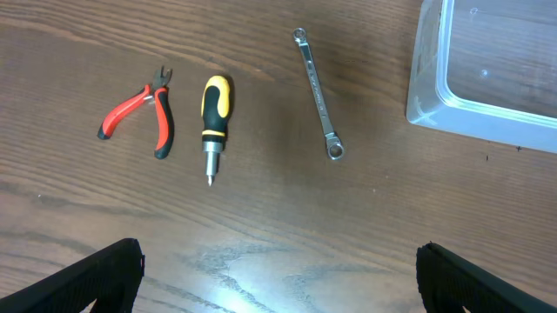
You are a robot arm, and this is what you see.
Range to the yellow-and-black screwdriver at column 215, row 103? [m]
0.303
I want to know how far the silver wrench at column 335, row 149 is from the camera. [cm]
32.0
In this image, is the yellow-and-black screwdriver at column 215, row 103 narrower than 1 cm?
Nope.
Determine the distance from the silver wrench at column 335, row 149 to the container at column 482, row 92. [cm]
18.7
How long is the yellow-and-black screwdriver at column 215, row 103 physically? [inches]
4.2
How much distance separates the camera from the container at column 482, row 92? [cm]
32.8
